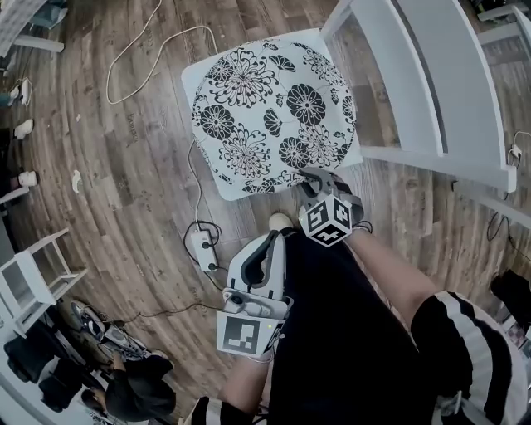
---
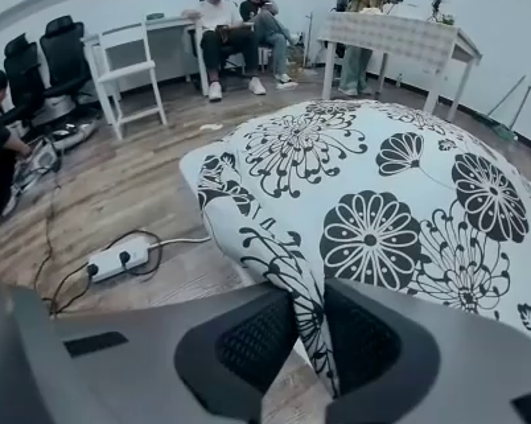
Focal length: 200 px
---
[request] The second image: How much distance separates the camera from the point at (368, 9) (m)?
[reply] 0.94 meters
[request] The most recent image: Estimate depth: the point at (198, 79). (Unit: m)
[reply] 2.44 meters
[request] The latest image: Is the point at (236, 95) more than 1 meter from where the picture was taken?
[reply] yes
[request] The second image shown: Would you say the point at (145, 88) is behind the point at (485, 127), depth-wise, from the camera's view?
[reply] yes
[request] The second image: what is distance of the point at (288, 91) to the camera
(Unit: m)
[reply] 1.90 meters
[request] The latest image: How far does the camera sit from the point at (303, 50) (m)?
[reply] 2.61 meters
